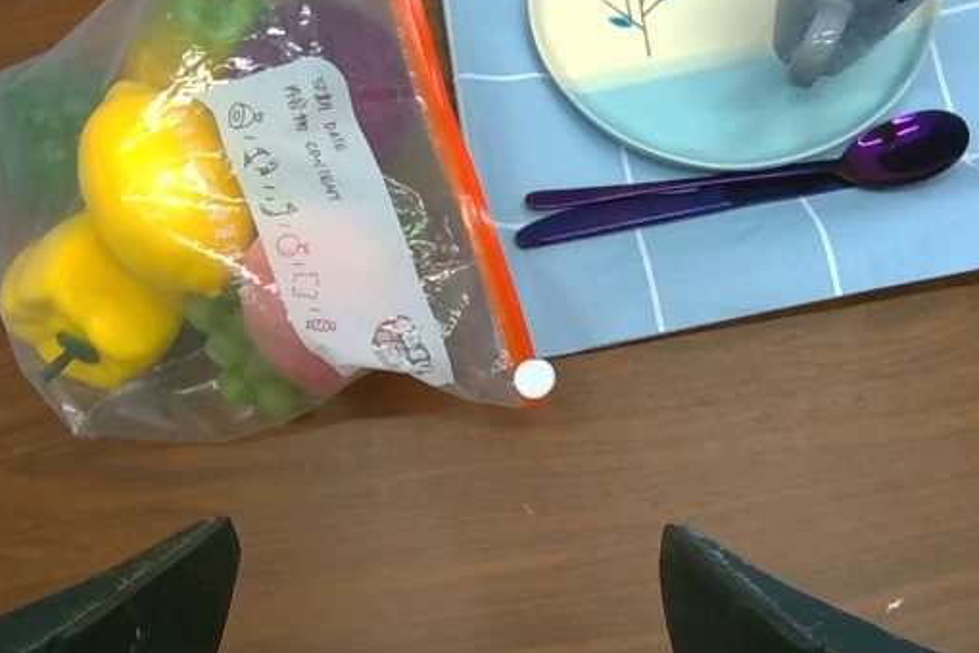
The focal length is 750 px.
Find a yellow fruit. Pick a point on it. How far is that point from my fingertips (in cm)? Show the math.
Where the fingertips would meet: pixel (445, 539), depth ≈ 14.8 cm
Yellow fruit: pixel (160, 189), depth ≈ 28.2 cm
Forward = object depth − fingertip depth = 28.2 − 14.8 = 13.4 cm
Right of the fingertips ≈ -11.6 cm
Down from the fingertips ≈ -11.0 cm
Distance = √(forward² + right² + down²) = √(13.4² + (-11.6)² + (-11.0)²) = 20.9 cm
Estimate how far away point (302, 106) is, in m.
0.28
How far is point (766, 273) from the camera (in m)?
0.36
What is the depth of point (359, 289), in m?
0.29
